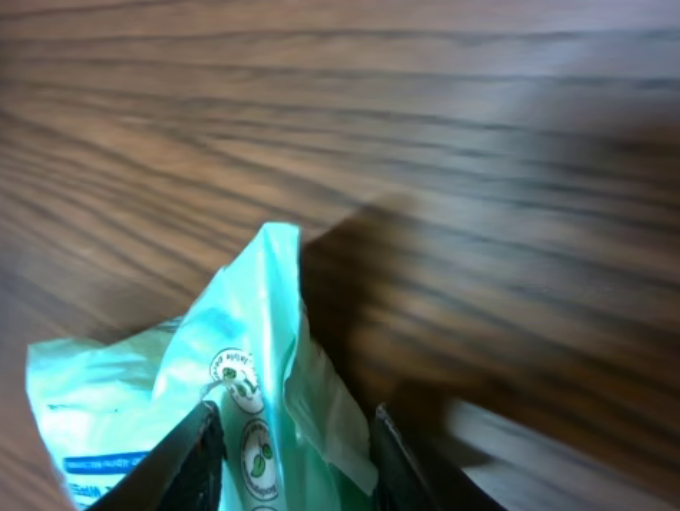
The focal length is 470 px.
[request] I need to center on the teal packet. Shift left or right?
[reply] Left
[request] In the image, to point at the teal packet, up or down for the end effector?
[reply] Up
